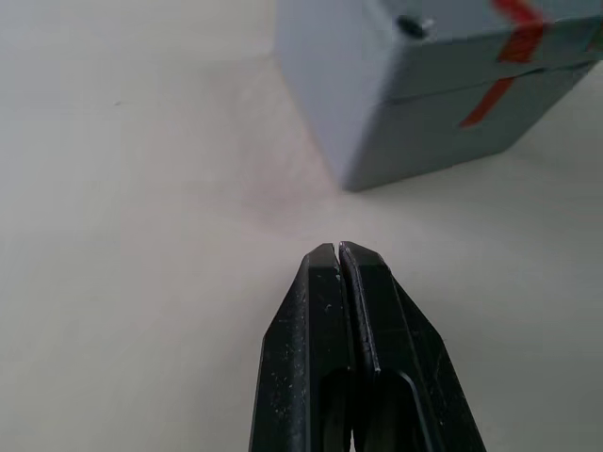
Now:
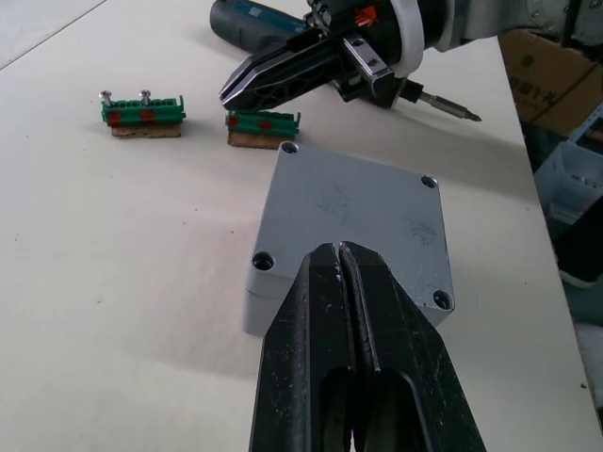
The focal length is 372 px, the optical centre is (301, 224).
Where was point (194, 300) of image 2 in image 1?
[225, 126]
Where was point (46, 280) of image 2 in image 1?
[31, 92]
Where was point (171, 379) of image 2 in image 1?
[194, 216]
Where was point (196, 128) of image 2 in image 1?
out of view
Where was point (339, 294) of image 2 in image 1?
on the gripper
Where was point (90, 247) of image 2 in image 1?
[88, 58]
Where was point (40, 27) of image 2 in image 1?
out of view
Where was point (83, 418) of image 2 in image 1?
[79, 254]
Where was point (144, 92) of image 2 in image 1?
out of view
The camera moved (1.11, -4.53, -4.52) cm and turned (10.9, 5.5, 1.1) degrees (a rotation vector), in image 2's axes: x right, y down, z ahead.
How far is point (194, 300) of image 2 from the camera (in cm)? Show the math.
Match in image 1: (225, 126)
Lens distortion: small
With the camera's turn undone = (225, 126) rotated by (-10.9, -5.5, -1.1) degrees = (189, 199)
Shift in y = 199 - 300 = -101 px
Pixels from centre = 199 - 224 = -25 px
Depth = (focal length * move down - pixels from centre * move ahead) / shift = (372 * (-4.53) - (-25) * (-4.52)) / (-101) = (-1685.16 - 113) / (-101) = -1798.16 / (-101) = 17.8 cm
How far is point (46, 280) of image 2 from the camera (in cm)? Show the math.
Match in image 1: (31, 92)
Lens distortion: small
With the camera's turn undone = (31, 92) rotated by (-10.9, -5.5, -1.1) degrees = (-15, 166)
Shift in y = 166 - 280 = -114 px
Pixels from centre = 166 - 224 = -58 px
Depth = (focal length * move down - pixels from centre * move ahead) / shift = (372 * (-4.53) - (-58) * (-4.52)) / (-114) = (-1685.16 - 262.16) / (-114) = -1947.32 / (-114) = 17.1 cm
